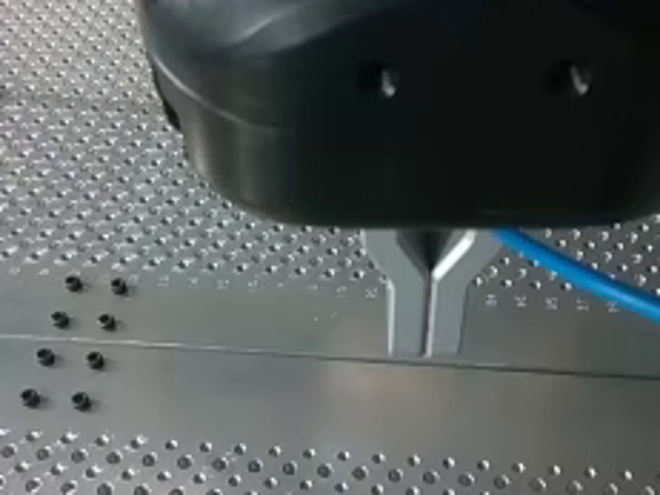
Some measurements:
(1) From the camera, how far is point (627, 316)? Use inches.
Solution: 22.1 inches
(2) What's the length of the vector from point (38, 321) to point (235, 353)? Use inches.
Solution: 5.1 inches
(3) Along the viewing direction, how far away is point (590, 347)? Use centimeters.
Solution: 54.4 centimeters
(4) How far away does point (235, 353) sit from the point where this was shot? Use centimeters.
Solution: 54.3 centimeters
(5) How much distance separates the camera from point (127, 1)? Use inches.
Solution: 32.1 inches
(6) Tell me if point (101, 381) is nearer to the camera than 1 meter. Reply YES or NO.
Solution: YES
